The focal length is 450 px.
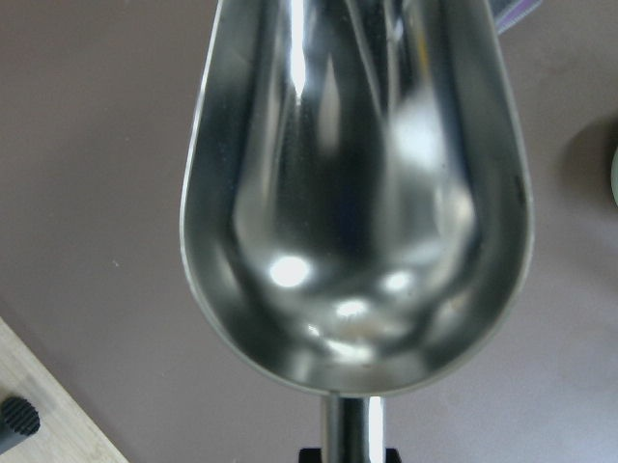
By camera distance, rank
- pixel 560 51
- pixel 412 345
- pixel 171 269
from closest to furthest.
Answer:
pixel 412 345, pixel 171 269, pixel 560 51

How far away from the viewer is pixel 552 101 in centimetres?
39.1

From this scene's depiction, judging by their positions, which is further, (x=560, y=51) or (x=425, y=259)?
(x=560, y=51)

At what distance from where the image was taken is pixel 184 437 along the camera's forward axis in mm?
364

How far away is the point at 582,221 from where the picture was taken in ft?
1.32

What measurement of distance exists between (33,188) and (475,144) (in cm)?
32.1

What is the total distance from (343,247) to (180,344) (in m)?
0.25

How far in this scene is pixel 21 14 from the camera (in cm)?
32.8

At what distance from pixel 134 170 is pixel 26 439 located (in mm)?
217

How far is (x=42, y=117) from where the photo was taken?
33.4cm

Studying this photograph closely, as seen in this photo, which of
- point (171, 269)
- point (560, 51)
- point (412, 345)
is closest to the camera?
point (412, 345)

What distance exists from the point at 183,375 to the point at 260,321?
9.76 inches

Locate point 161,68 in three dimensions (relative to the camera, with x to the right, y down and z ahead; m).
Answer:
(-0.114, -0.125, 0.344)

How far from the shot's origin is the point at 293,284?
154 mm

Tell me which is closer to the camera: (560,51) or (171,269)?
(171,269)

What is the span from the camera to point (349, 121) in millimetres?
158

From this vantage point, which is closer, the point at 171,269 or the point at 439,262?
the point at 439,262

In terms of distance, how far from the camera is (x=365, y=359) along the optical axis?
139 mm

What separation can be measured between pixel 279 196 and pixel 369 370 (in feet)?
0.21

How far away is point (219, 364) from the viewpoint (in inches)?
14.34

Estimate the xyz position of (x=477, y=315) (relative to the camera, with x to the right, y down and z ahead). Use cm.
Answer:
(5.7, 2.9, 15.2)

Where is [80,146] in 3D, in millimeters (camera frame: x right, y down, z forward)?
(-174, -64, 339)

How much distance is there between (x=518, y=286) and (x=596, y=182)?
1.032 ft
